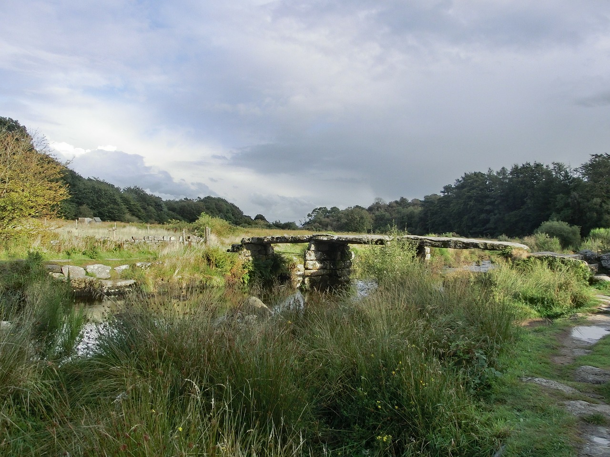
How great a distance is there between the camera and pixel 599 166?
26.7 metres

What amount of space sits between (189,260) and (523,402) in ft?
41.3

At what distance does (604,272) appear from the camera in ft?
41.5

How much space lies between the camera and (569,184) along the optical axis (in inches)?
1154

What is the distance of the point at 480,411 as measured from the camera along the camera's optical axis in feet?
10.8

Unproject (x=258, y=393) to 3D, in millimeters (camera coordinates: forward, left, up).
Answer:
(2996, 350, -1245)

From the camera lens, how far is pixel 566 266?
9055 millimetres

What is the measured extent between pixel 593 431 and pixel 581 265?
760cm

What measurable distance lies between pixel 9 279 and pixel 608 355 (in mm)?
11940

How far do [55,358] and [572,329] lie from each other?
22.3ft

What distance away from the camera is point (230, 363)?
3.21 metres

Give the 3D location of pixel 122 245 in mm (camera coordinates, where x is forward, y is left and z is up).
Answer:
(16047, 7361, -683)

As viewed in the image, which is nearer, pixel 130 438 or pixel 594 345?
pixel 130 438

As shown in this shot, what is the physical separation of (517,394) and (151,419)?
10.3 feet

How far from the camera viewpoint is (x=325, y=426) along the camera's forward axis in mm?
3375

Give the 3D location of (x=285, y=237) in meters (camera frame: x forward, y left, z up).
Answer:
(16.03, 0.78, -0.36)

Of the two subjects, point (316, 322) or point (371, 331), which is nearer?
point (371, 331)

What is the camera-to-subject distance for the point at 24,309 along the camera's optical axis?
5.79 meters

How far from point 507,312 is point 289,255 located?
1377cm

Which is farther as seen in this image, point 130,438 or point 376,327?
point 376,327

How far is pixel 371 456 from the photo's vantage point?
3062 millimetres

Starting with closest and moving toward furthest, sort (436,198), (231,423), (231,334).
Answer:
(231,423)
(231,334)
(436,198)

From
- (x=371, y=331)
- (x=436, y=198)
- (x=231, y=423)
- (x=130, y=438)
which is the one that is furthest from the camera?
(x=436, y=198)
